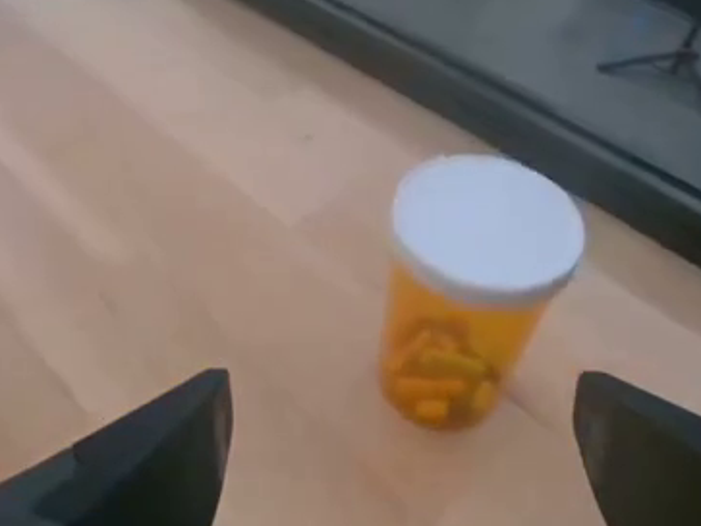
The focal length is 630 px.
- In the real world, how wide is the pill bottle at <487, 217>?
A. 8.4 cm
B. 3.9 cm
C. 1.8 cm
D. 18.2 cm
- B. 3.9 cm
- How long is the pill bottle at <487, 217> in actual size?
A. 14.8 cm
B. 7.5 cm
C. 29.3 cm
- B. 7.5 cm
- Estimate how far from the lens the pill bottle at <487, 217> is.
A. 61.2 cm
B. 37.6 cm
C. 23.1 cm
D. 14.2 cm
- D. 14.2 cm
